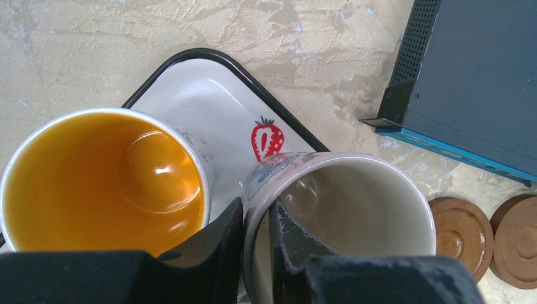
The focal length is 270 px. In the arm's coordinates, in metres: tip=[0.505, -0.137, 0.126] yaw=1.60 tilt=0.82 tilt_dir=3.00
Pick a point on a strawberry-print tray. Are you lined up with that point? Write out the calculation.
Strawberry-print tray: pixel (202, 90)
Going straight down, the gripper lands at: (243, 179)
Error right in the image ≈ -0.036 m
Error up in the image ≈ 0.077 m
Image right, in the arm's axes = (cos(yaw), sin(yaw)) = (cos(1.60), sin(1.60)) = (-0.029, 1.000)
Image up, in the arm's axes = (-sin(yaw), cos(yaw)) = (-1.000, -0.029)
Move = error right × image right + error up × image up = -0.036 × (-0.029, 1.000) + 0.077 × (-1.000, -0.029) = (-0.076, -0.038) m
Target = tip + move = (0.505, -0.137) + (-0.076, -0.038) = (0.429, -0.175) m
Distance to move = √((-0.076)² + (-0.038)²) = 0.085 m
Lined up (within 0.02 m)? 0.085 ≥ 0.02, so no
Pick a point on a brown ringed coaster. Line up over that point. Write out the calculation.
Brown ringed coaster: pixel (513, 221)
Going straight down, the gripper lands at: (243, 179)
Error right in the image ≈ 0.305 m
Error up in the image ≈ -0.053 m
Image right, in the arm's axes = (cos(yaw), sin(yaw)) = (cos(1.60), sin(1.60)) = (-0.029, 1.000)
Image up, in the arm's axes = (-sin(yaw), cos(yaw)) = (-1.000, -0.029)
Move = error right × image right + error up × image up = 0.305 × (-0.029, 1.000) + (-0.053) × (-1.000, -0.029) = (0.044, 0.307) m
Target = tip + move = (0.505, -0.137) + (0.044, 0.307) = (0.549, 0.170) m
Distance to move = √(0.044² + 0.307²) = 0.310 m
Already lined up (within 0.02 m)? 0.310 ≥ 0.02, so no
